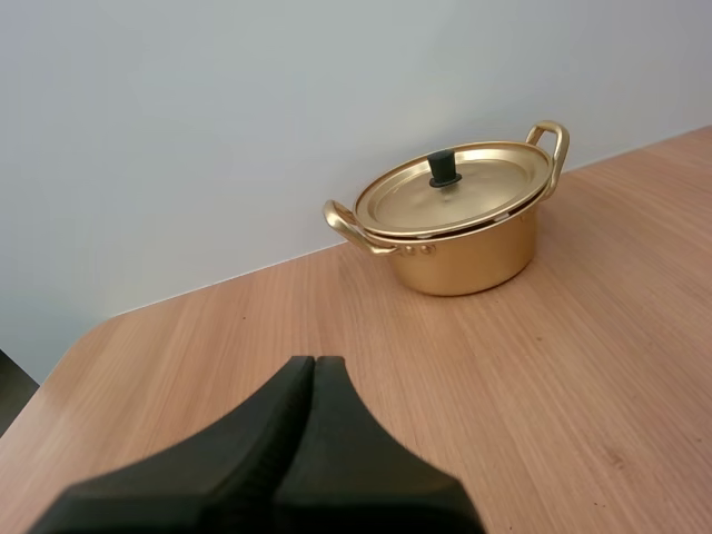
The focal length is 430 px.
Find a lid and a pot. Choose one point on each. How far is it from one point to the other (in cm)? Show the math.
Lid: at (458, 188), depth ≈ 35.2 cm
Pot: at (451, 216), depth ≈ 32.3 cm
Difference in the image plane ≈ 2.9 cm
Depth difference = 35.2 - 32.3 = 2.9 cm
Straight-line distance = √(difference in the image plane² + depth difference²) = √(2.9² + 2.9²) = 4.1 cm
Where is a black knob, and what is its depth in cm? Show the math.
Pixel: (441, 161)
Edges: (437, 151), (446, 184)
Size in the image = √((446 - 437)² + (184 - 151)²) = 34 px
Physical size ≈ 2.8 cm
Distance from the camera = focal length · physical size / size in the image = 430 · 2.8 / 34 = 35.4 cm
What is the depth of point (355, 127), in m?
0.444
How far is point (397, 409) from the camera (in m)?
0.280
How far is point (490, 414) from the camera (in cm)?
25.6
